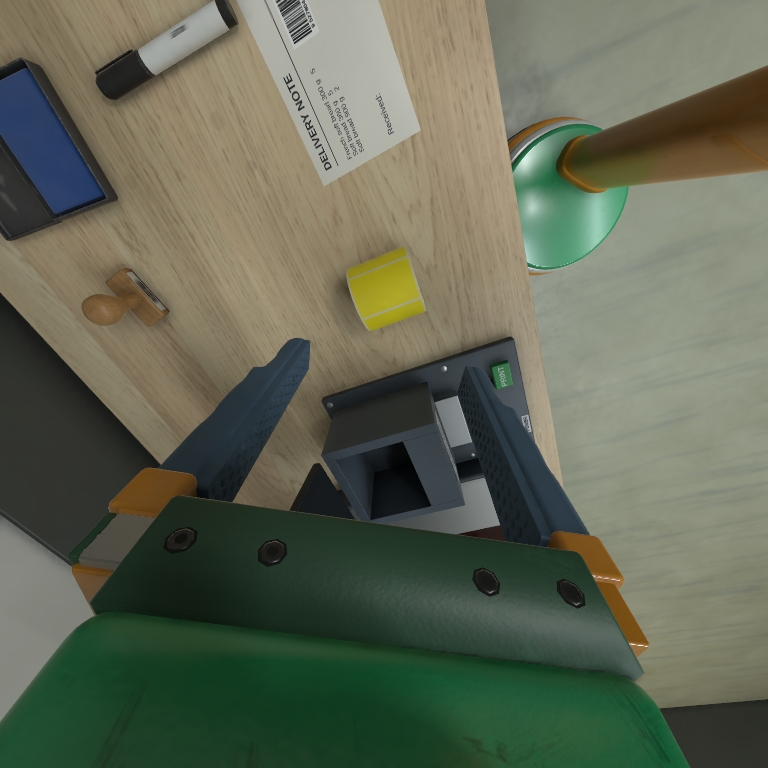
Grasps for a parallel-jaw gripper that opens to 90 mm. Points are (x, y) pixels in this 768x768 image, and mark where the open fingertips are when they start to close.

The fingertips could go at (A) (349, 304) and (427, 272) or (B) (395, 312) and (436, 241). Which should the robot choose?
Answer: A

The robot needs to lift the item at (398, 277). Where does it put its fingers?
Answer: [[349, 303], [426, 274]]

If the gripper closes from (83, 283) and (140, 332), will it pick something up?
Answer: Yes

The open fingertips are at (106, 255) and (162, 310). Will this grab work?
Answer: No

